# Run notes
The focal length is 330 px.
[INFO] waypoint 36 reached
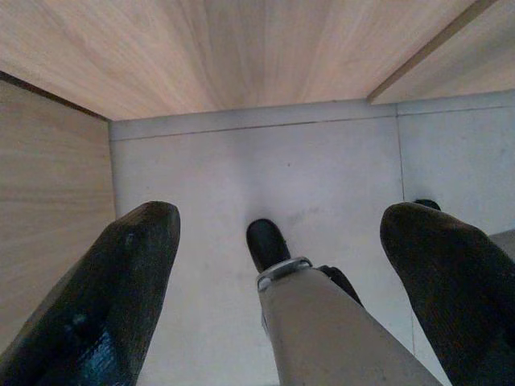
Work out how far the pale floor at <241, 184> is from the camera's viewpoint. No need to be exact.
That's 0.64 metres.

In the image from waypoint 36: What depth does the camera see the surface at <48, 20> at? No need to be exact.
About 0.26 metres from the camera.

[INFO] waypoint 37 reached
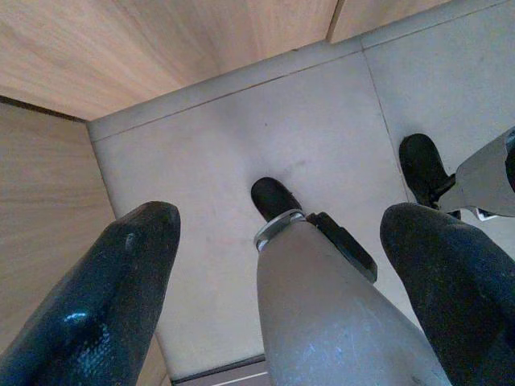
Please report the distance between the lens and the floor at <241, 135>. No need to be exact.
Its depth is about 0.64 metres.

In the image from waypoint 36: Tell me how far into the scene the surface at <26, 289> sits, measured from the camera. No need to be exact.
Roughly 0.39 metres.

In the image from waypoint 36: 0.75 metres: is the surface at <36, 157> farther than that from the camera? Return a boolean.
False

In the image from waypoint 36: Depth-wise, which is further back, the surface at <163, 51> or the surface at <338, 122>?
The farther one is the surface at <338, 122>.

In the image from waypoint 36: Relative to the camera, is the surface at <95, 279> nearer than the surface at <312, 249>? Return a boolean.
True

